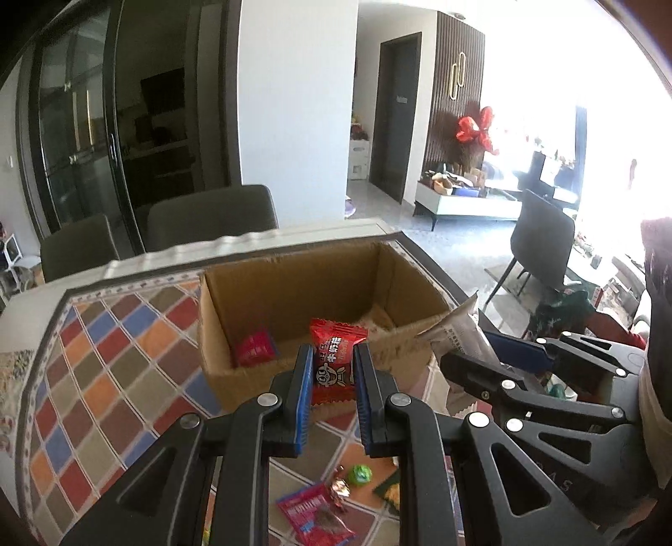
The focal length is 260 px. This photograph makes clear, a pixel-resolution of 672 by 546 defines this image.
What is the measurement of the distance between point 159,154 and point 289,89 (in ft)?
7.809

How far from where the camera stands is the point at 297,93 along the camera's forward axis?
3.327 ft

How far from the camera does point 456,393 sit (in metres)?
0.136

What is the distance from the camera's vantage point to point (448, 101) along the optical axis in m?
1.838

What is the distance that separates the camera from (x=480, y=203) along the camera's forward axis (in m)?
2.257

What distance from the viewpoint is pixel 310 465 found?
24.1 centimetres

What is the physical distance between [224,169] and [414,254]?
1.138 metres

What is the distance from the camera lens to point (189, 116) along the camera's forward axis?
1.079m

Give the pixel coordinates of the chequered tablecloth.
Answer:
[105, 378]

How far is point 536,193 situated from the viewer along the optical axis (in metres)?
2.509

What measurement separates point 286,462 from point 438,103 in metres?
2.721

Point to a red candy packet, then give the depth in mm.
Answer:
(336, 357), 113 mm

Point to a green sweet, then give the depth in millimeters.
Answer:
(359, 475), 215 millimeters

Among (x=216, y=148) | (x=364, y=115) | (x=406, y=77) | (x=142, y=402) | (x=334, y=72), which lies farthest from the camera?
(x=364, y=115)

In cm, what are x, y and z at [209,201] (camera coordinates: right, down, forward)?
(-32.9, -22.4, 60.7)

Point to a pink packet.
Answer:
[313, 513]

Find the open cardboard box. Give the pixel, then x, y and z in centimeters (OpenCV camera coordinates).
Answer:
(252, 374), at (-5.8, 6.5, 17.4)

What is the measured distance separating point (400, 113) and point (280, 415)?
343.2 cm

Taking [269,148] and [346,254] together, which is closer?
[346,254]

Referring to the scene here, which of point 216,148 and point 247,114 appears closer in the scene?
point 247,114

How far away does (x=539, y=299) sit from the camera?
1.574m

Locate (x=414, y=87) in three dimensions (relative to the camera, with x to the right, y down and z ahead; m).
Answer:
(0.911, -2.217, 2.148)
